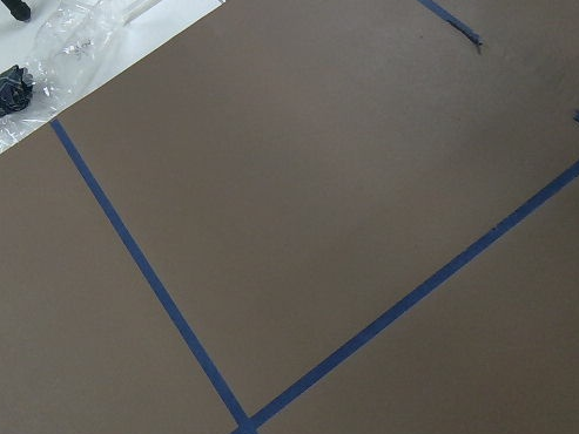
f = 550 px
How far does the camera sit from the spot at x=533, y=103, in inches? Roughly is fine.
Answer: 21 inches
Of the two, the spot at x=184, y=79 and the spot at x=436, y=277, which is closest to the camera?
Answer: the spot at x=436, y=277
Say how far the spot at x=436, y=277 is from the spot at x=184, y=79. I need it in inches. Roughly is fine.
Answer: 13 inches
Is the spot at x=249, y=34 more in the foreground than the spot at x=288, y=363? (Y/N)
Answer: N
